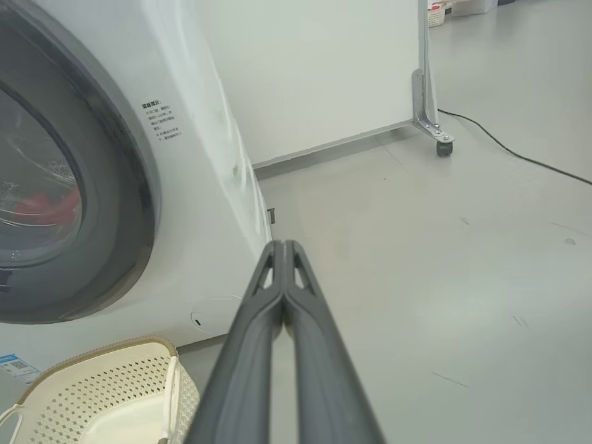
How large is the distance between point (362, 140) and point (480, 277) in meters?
0.694

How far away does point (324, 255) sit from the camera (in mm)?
702

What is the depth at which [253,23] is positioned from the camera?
0.790 m

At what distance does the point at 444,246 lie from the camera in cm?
63.9

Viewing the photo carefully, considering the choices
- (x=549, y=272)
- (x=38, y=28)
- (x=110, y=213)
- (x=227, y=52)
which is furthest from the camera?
(x=227, y=52)

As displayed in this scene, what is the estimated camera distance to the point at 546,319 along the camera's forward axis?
0.461 m

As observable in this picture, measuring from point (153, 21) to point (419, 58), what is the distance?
32.97 inches

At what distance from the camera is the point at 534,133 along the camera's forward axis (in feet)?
2.899

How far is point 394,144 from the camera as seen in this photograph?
3.470 feet

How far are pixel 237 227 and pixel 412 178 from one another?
615 millimetres

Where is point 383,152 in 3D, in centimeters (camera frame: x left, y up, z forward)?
(-28.2, 22.9, 103.3)

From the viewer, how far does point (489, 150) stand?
0.884 metres

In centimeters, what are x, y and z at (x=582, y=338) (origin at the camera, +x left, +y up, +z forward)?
(-39.8, -16.2, 42.2)

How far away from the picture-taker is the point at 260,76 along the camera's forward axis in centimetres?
85.8

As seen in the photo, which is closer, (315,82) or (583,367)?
(583,367)

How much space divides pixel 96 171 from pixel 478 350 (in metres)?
0.569

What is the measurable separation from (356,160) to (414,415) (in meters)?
0.796

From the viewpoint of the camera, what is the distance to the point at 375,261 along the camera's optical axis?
0.649 metres

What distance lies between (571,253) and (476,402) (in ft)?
1.116

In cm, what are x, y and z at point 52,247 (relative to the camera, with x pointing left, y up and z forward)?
(35.1, -3.6, 39.8)

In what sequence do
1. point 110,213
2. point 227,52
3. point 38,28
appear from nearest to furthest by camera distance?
point 38,28
point 110,213
point 227,52

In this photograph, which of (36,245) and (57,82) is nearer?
(57,82)

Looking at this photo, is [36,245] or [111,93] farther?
[36,245]
